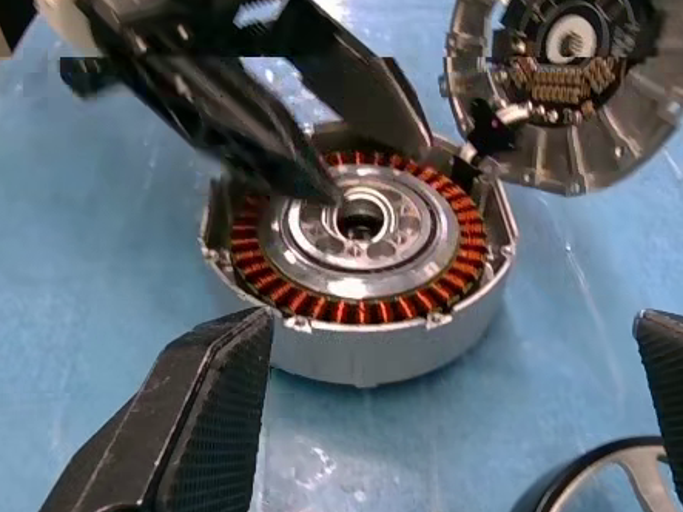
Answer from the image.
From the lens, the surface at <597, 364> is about 7.4 in away.
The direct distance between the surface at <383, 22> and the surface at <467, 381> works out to 9.5 in.
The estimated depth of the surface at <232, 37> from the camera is 7.6 in.
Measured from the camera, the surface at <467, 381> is 7.2 in away.
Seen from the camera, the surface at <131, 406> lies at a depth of 2.8 in.
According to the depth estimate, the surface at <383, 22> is 13.8 in from the camera.
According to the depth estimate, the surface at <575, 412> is 6.9 in from the camera.
